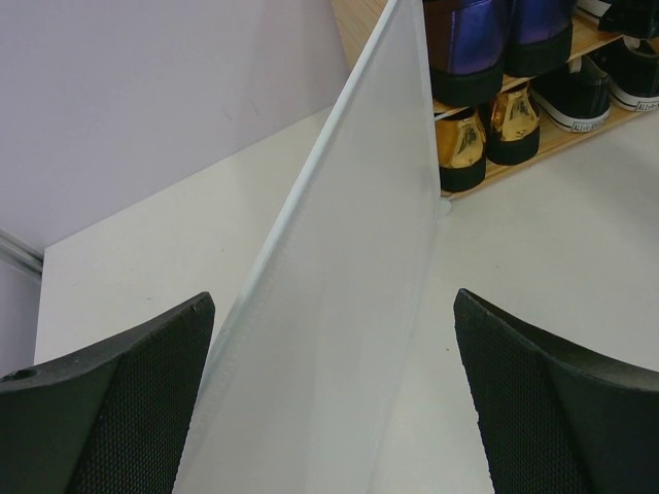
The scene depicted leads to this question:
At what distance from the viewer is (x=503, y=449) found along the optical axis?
0.106 meters

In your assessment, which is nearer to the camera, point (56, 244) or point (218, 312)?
point (218, 312)

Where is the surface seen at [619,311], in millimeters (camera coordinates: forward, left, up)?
(426, -303, -67)

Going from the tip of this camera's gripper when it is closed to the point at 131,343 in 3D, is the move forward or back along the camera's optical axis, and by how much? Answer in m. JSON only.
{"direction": "back", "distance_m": 0.053}

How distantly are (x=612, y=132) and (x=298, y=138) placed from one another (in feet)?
1.575

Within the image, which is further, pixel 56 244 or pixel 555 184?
pixel 56 244

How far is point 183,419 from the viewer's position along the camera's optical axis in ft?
0.394

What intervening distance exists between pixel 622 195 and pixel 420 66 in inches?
13.28

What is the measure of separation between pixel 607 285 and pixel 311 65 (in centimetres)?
52.7

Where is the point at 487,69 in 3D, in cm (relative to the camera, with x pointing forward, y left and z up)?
(41.4, -15.7, 18.5)

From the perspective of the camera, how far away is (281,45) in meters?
0.619

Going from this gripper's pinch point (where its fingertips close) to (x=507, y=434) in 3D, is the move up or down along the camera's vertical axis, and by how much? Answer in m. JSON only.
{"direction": "down", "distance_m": 0.029}

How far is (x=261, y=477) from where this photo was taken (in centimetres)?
17.3

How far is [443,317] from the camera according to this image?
1.547 feet

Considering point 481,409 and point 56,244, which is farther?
point 56,244

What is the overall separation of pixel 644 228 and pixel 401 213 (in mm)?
331

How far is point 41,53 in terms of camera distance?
1.698ft

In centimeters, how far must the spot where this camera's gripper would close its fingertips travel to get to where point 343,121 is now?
9.8

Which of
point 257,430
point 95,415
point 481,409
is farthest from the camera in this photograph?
point 257,430

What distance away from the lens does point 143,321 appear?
22.84 inches

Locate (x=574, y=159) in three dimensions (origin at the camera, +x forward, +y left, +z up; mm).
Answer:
(547, -326, 122)

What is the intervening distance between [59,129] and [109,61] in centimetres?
13.2

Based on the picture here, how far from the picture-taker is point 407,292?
40.9 centimetres

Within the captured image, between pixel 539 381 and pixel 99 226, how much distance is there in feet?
2.599

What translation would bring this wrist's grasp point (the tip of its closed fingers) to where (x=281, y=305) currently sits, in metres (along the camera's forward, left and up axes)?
(0.017, 0.020, -0.005)

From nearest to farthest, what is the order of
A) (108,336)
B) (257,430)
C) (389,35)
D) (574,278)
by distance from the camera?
1. (257,430)
2. (389,35)
3. (574,278)
4. (108,336)

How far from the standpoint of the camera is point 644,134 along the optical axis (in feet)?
1.770
